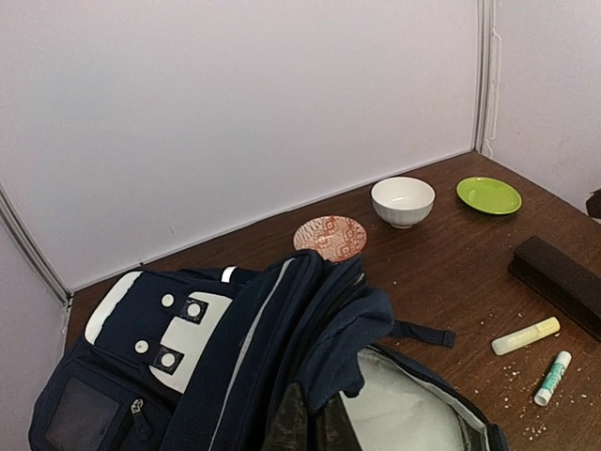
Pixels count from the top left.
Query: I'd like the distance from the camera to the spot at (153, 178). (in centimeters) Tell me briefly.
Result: Roughly 55.2 centimeters from the viewpoint.
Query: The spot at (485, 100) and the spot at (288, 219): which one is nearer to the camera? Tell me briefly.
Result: The spot at (288, 219) is closest.
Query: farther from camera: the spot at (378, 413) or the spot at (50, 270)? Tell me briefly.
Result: I'd go with the spot at (50, 270).
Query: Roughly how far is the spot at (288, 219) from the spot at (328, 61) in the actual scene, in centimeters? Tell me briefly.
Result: Around 34.0 centimeters, point to point.
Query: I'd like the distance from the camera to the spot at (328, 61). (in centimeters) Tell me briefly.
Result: Approximately 56.9 centimeters.
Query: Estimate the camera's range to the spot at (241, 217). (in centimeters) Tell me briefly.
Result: That's 67.7 centimeters.
